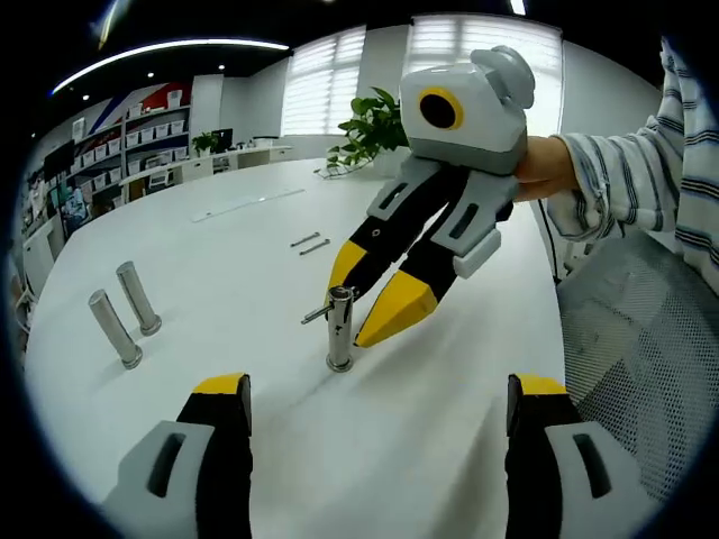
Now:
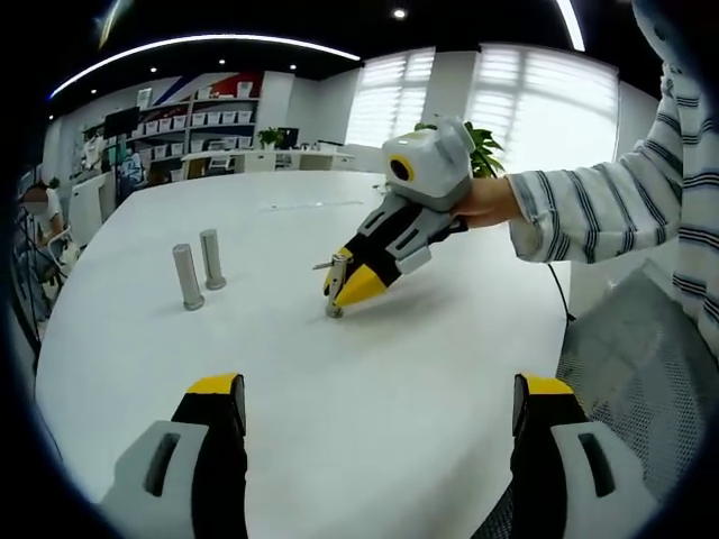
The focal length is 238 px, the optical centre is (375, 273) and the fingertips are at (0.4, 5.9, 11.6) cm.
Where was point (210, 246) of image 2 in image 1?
[130, 283]
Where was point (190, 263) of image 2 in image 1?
[111, 311]
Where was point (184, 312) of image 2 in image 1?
[123, 373]
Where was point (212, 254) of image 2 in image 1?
[135, 292]
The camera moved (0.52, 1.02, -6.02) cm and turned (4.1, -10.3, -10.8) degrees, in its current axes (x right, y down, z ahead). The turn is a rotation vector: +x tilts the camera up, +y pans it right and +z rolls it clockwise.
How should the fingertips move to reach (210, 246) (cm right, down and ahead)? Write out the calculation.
Same point in image 1: (130, 283)
Lens distortion: too large to triangulate
Depth ≈ 20.2 cm
Right of the camera ≈ -17.0 cm
Down from the camera ≈ -2.8 cm
Offset = (right, down, depth) - fingertips = (-17.0, -2.8, 20.2) - (0.4, 5.9, 11.6) = (-17.4, -8.7, 8.6) cm
Would closing now pinch that exact spot? no
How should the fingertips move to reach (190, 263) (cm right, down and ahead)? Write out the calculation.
Same point in image 1: (111, 311)
Lens distortion: too large to triangulate
Depth ≈ 17.5 cm
Right of the camera ≈ -17.4 cm
Down from the camera ≈ -1.0 cm
Offset = (right, down, depth) - fingertips = (-17.4, -1.0, 17.5) - (0.4, 5.9, 11.6) = (-17.8, -6.9, 5.9) cm
Would closing now pinch that exact spot? no
